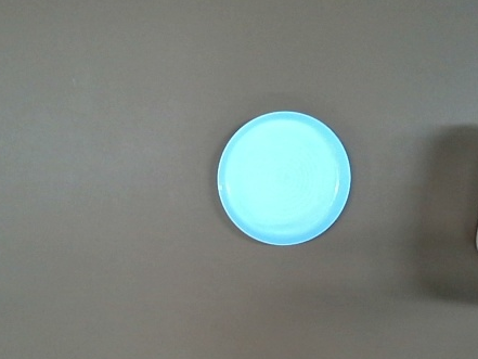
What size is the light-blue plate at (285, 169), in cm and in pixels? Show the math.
Actual span: about 18.4 cm
Edge pixels: (284, 112), (284, 244)
Span in the image = 244 - 112 = 132 px
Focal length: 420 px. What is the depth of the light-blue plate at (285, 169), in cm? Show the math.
Distance from the camera = focal length * actual span / span in the image = 420 * 18.4 / 132 = 58.5 cm
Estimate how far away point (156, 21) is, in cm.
58.0
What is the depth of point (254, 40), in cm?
58.2
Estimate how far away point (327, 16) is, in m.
0.577
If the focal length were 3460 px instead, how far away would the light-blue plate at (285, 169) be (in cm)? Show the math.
Distance from the camera = focal length * actual span / span in the image = 3460 * 18.4 / 132 = 482.3 cm
